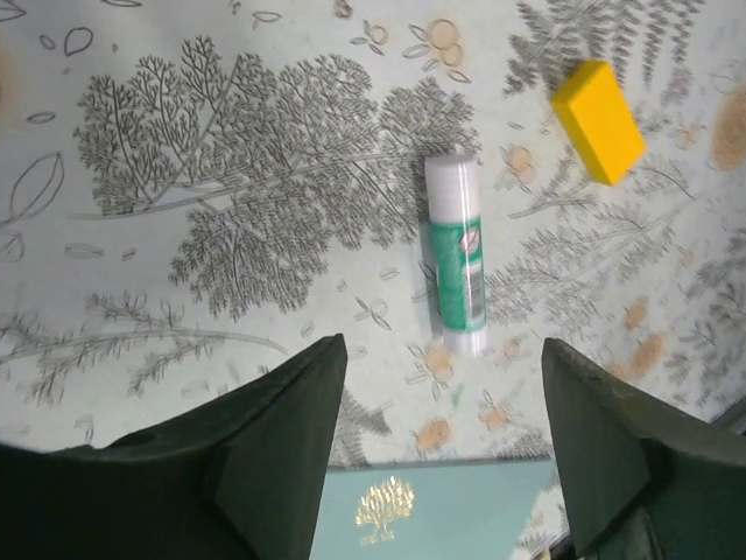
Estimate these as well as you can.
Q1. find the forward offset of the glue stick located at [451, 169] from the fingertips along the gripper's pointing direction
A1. 0.069 metres.

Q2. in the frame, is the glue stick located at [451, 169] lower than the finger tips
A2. No.

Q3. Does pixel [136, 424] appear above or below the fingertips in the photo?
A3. Below.

